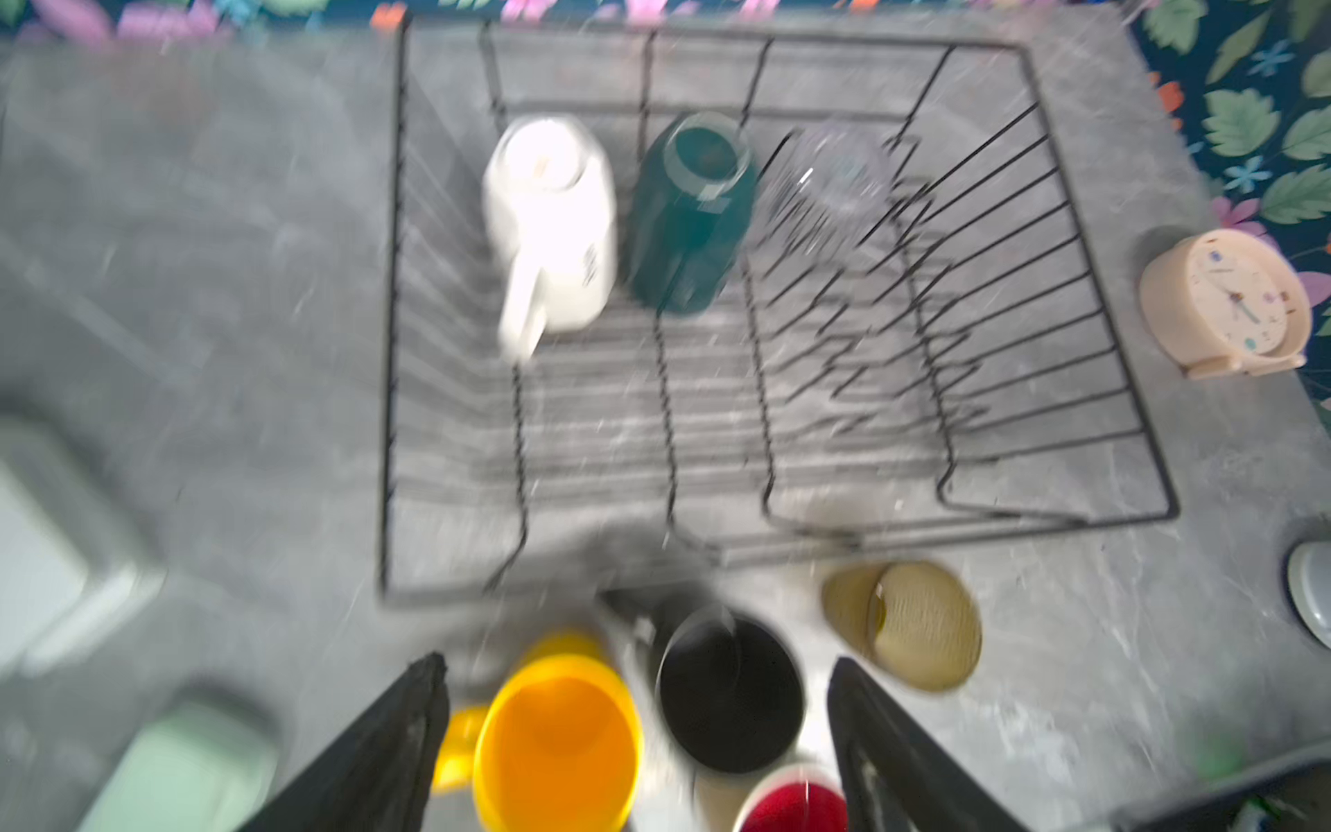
Question: Which way does the white mug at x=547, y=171 need to move relative to the camera to reach the dish rack at x=898, y=396, farther or closer? Format: JSON
Answer: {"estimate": "farther"}

Question: The dish rack at x=898, y=396: which way does the white mug have to move to get there, right or left? Format: JSON
Answer: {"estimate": "right"}

Question: On screen, must the dish rack at x=898, y=396 move down or up to reach the white mug? Format: JSON
Answer: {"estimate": "up"}

Question: Assess: is the white mug too wide for a finger spread of 5 centimeters? Format: JSON
Answer: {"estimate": true}

